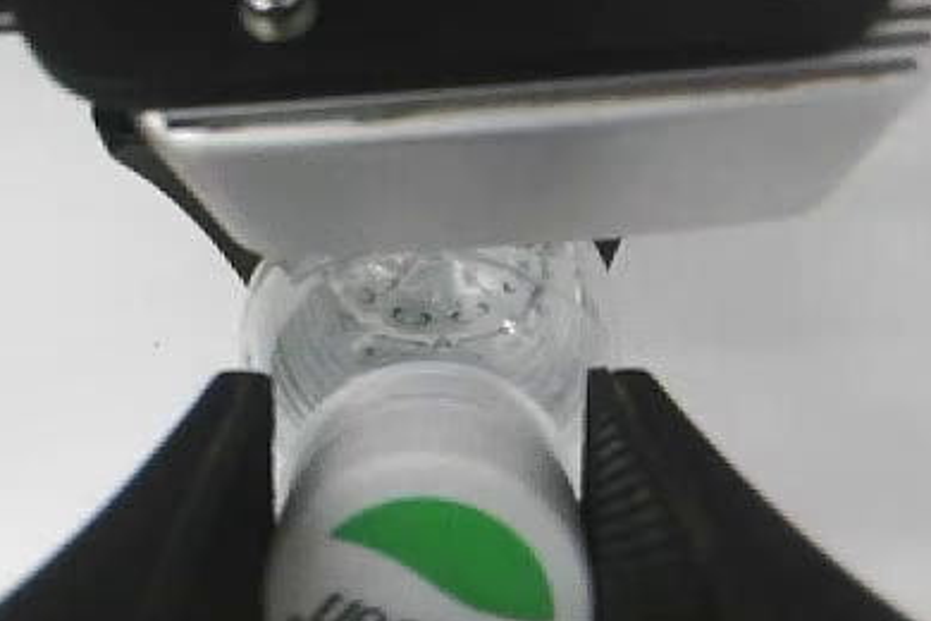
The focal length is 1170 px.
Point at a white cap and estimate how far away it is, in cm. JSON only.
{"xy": [426, 593], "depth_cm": 10.6}
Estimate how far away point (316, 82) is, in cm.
10.0
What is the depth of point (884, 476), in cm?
29.1
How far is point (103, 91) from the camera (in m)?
0.100
